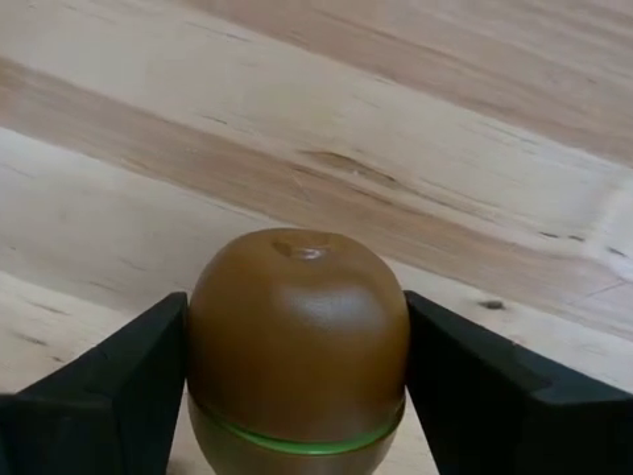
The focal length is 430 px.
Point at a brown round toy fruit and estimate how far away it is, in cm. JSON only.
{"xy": [298, 318], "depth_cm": 7.9}
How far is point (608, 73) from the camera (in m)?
0.108
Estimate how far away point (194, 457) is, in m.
0.148
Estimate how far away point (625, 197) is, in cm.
11.5
